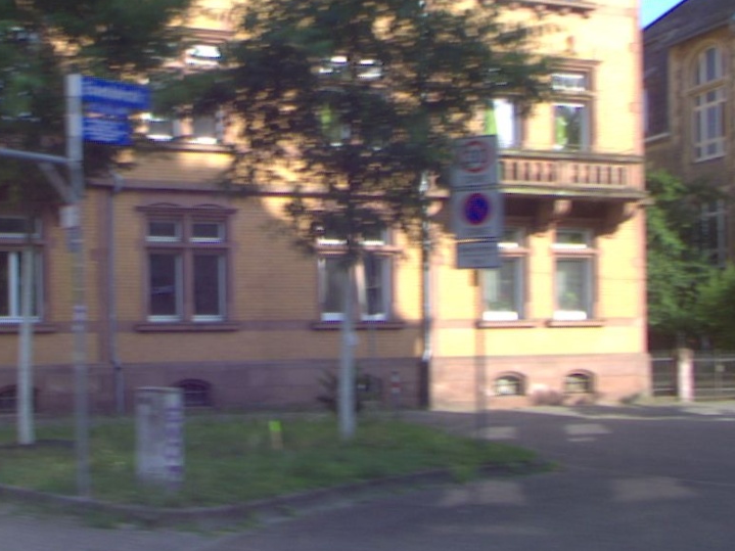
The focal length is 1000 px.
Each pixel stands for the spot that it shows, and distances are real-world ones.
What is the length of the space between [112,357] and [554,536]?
45.1 feet

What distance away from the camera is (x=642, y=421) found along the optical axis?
71.7 ft

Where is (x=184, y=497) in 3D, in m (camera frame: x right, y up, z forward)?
(-1.54, -1.79, 8.25)

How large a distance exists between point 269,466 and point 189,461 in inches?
45.3

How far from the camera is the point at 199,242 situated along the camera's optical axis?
70.5 feet

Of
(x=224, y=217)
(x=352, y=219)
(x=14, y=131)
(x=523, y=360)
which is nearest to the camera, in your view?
(x=14, y=131)

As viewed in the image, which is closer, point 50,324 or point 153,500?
point 153,500

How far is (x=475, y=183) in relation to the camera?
12524 millimetres

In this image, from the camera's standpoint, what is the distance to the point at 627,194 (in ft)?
81.4

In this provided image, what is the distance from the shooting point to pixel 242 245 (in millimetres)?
21762

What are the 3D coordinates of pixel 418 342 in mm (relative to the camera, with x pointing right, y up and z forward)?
(1114, -1496, 23484)

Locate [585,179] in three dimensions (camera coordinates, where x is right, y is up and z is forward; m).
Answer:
(5.13, 2.18, 25.47)

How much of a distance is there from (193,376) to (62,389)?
2.82m

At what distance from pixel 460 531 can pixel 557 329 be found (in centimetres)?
1719

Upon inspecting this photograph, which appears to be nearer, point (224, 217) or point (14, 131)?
point (14, 131)

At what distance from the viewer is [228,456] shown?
451 inches

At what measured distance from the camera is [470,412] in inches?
918

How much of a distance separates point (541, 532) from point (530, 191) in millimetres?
15889

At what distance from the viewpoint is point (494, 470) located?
37.4 ft

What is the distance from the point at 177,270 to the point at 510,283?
8.49 metres

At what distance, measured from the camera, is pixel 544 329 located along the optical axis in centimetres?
2484

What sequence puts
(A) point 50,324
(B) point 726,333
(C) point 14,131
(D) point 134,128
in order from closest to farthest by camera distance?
(C) point 14,131, (D) point 134,128, (A) point 50,324, (B) point 726,333
